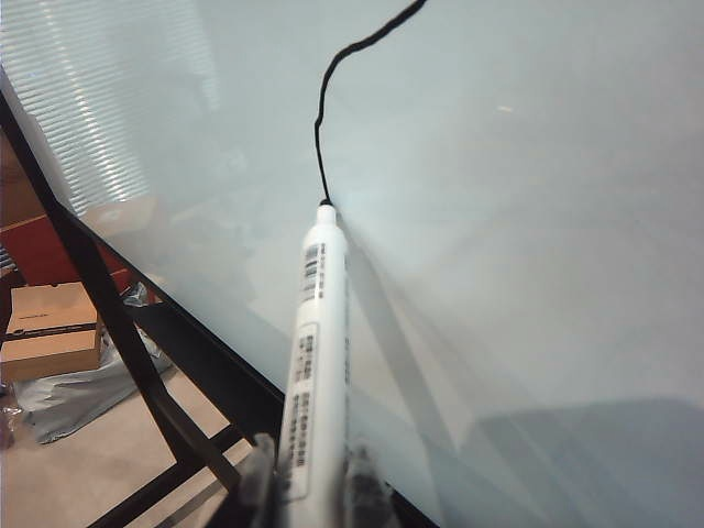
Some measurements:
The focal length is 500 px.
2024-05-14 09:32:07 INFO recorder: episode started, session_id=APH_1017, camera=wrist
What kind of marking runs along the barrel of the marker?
There's dark printed text running along its white barrel.

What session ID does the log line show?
The session ID is APH_1017.

Please report the distance between the lens and the pen at (311, 341). Report lengths in centimeters.
That's 11.8 cm.

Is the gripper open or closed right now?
Closed on the marker.

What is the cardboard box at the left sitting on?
The cardboard box is sitting on a grey plastic bag on the floor.

